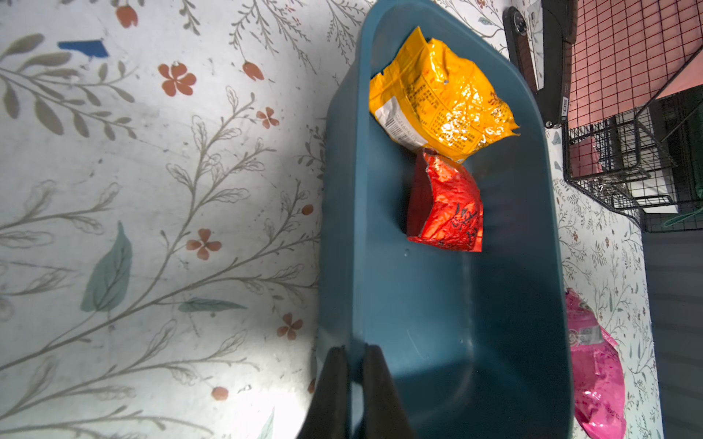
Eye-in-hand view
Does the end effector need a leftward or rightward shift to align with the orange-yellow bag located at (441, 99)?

right

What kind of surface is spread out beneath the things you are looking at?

It is a white surface printed with leaves, stems and small reddish flowers.

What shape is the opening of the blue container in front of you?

It is a long rectangle with rounded corners.

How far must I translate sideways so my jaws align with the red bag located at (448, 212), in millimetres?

right 64 millimetres

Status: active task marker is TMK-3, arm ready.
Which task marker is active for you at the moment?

TMK-3

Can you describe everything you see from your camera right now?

A blue bin holding a yellow packet and a red foil packet sits on a white cloth with a leaf and flower pattern, and dark gripper fingers are at its near edge. A shiny pink packet lies to the right of the bin. Toward the upper right there is a black wire basket and part of another dark mechanical device.

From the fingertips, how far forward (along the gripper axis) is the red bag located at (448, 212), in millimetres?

~83 millimetres

